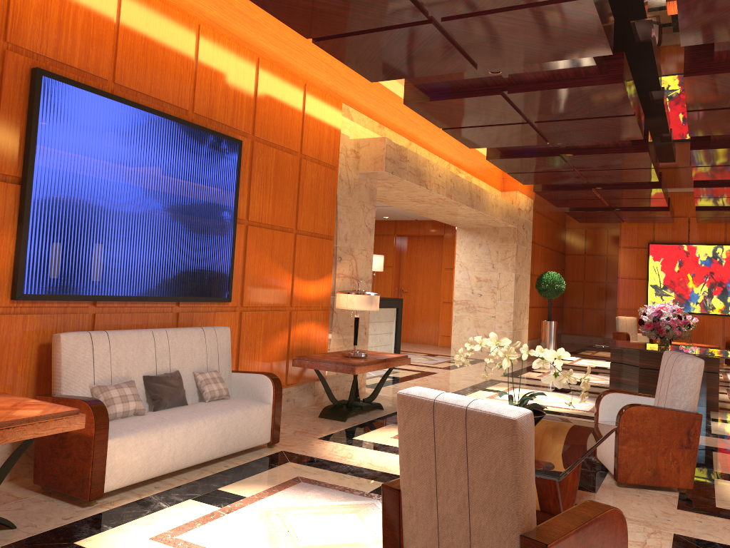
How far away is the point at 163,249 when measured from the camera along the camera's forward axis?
4.89m

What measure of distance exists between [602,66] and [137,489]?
5.10m

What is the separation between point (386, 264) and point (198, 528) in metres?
12.6

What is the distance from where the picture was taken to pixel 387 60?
5421mm

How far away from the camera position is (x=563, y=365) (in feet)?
41.2

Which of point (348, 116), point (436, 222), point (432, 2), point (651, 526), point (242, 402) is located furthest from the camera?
point (436, 222)

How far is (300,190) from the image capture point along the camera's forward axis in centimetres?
662

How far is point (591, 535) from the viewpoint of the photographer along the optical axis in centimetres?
214

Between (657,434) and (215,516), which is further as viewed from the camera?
(657,434)

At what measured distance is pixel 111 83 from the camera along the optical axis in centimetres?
452

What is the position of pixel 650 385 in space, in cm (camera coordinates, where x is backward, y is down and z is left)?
(-810, 175, -366)

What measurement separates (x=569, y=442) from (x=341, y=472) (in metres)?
1.66

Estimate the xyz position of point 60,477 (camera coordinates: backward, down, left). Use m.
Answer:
(-3.67, 1.32, 1.77)

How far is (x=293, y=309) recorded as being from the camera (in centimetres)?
659

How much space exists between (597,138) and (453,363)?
18.3 feet

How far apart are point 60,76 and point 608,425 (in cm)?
430

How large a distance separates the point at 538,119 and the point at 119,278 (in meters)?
4.70

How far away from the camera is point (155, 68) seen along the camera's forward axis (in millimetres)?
4848

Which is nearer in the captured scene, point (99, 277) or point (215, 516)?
point (215, 516)

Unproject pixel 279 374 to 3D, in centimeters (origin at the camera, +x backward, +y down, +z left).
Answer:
(-636, 127, 86)

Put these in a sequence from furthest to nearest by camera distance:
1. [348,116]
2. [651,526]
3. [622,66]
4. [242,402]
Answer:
[348,116], [622,66], [242,402], [651,526]

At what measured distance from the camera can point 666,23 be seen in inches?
252

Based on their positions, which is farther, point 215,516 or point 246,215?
point 246,215
